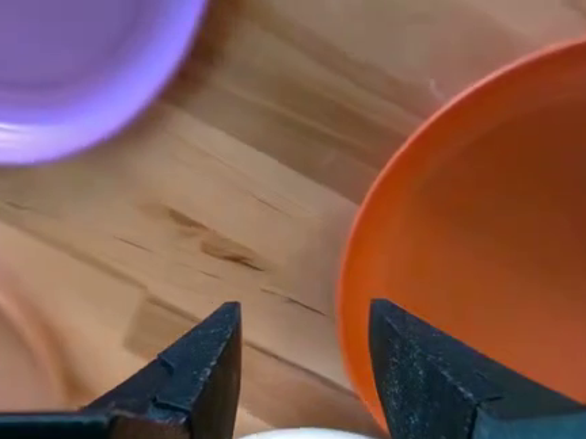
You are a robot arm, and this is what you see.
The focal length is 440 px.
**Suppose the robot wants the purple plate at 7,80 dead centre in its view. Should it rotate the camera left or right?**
Left.

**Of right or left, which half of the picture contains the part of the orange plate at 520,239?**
Right.

